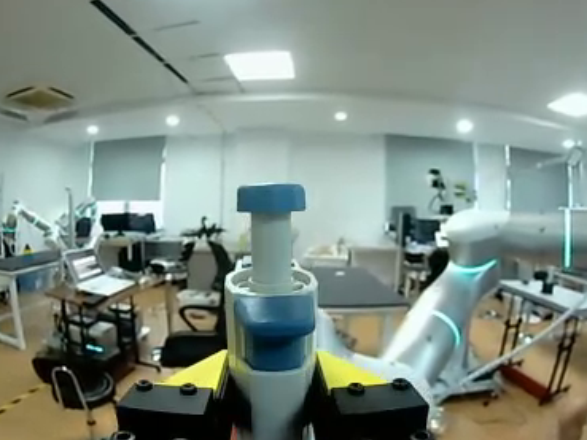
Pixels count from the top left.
estimated depth of the spot at pixel (320, 192):
17.6 feet
the spot at pixel (107, 310) depth:
8.7 feet
the spot at pixel (503, 310) z-depth:
12.6 feet
more distant: the spot at pixel (382, 156) or the spot at pixel (468, 353):
The spot at pixel (382, 156)
estimated depth of the spot at pixel (215, 161):
17.7 feet
real distance the spot at pixel (177, 123) to the spot at pixel (503, 310):
17.7 feet
line length the spot at pixel (320, 192) to the spot at pixel (382, 156):
3.9 feet
